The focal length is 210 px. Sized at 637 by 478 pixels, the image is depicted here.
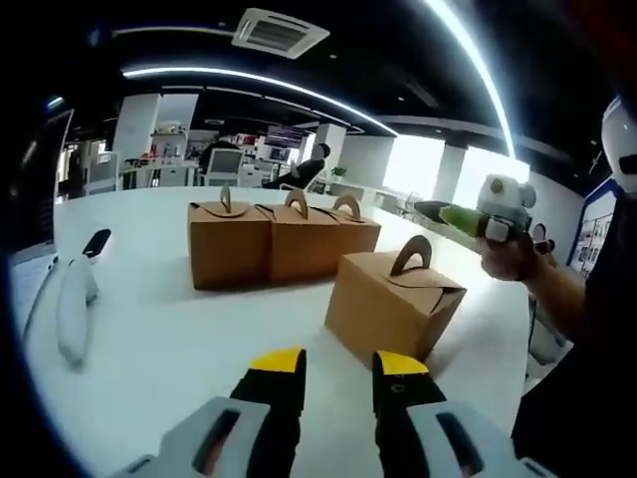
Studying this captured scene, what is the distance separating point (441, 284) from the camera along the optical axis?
0.554 feet

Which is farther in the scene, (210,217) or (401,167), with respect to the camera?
(401,167)

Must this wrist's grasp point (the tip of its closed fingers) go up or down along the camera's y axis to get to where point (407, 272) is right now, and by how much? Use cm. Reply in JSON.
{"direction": "up", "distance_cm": 3.7}

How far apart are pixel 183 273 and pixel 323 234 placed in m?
0.200

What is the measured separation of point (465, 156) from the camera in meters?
3.505

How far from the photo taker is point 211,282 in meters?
0.217

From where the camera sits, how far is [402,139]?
456.5 cm

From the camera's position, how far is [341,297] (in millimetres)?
192

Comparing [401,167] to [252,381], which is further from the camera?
[401,167]

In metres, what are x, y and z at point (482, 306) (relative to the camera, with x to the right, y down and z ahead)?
(0.295, 0.098, 0.340)

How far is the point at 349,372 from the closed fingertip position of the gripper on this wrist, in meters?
0.066

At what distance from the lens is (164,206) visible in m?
0.443

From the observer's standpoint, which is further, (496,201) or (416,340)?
(496,201)

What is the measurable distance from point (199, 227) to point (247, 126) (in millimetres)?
6044

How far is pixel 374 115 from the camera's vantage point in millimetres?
4106

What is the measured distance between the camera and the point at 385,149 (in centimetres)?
496.0

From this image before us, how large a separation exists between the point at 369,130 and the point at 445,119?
8.169 feet

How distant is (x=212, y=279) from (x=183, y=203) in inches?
18.59

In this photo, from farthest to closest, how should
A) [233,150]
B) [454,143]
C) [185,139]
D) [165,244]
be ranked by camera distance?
[454,143], [185,139], [233,150], [165,244]

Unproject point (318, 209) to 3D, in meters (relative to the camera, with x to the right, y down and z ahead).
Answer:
(-0.029, -0.079, 0.345)

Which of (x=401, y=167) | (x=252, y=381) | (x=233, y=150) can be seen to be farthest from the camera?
(x=401, y=167)

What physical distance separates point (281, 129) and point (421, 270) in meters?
3.352

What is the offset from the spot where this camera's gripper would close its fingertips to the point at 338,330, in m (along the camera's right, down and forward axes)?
(0.006, 0.022, 0.076)

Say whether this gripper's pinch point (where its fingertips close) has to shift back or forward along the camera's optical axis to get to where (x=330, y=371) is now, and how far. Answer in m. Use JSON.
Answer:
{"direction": "forward", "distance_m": 0.037}

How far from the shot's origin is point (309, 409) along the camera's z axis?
0.122 m

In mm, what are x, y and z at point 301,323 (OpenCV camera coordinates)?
(-36, 69, 211)

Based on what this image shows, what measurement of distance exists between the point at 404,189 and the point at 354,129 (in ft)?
7.947
